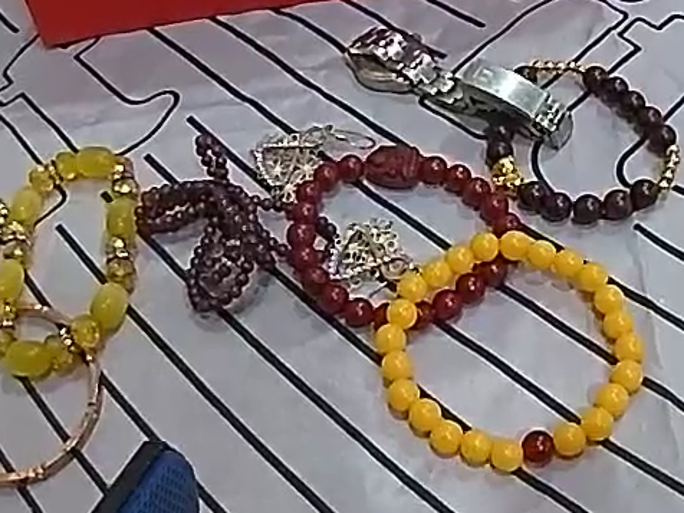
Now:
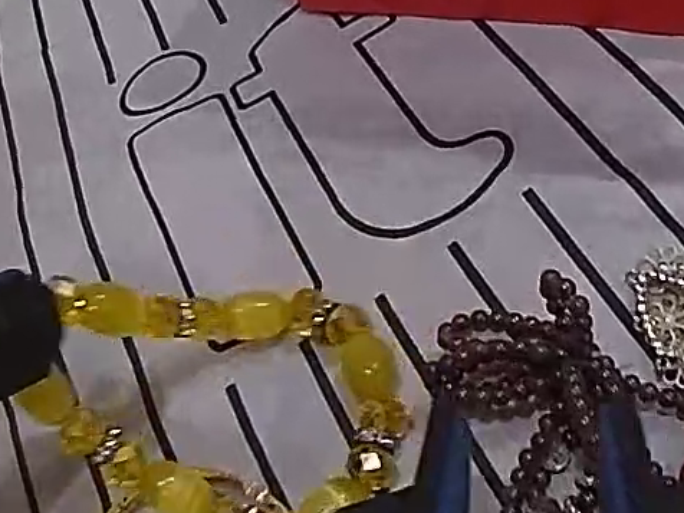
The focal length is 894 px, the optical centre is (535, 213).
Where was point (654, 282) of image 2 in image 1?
[267, 151]
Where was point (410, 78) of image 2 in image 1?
[111, 70]
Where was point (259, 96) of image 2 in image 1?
[13, 97]
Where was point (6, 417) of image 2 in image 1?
out of view
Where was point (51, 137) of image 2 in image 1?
out of view
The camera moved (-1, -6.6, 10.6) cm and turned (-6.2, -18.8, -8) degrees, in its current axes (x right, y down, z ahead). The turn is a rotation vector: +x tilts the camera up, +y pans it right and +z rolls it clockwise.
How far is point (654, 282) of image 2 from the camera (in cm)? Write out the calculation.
In image 1: (267, 151)
Lens distortion: too large to triangulate
Depth by eye ≈ 16.8 cm
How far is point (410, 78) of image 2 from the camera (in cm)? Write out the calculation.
In image 1: (111, 70)
Lens distortion: too large to triangulate
Depth by eye ≈ 21.4 cm
